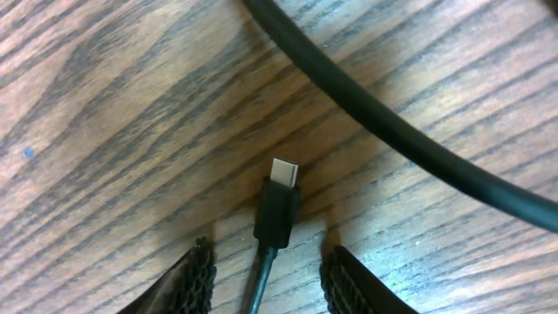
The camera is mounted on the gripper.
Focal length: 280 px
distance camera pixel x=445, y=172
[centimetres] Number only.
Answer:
8.3
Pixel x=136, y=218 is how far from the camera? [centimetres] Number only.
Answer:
9.8
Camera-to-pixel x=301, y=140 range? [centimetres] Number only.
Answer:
8.6
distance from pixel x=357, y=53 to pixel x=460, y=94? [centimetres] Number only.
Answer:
3.2
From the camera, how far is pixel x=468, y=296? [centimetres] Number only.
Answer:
9.8
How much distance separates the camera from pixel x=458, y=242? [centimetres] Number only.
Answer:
9.2
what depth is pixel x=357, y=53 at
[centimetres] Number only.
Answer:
7.8
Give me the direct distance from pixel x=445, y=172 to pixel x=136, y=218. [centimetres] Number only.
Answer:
10.2
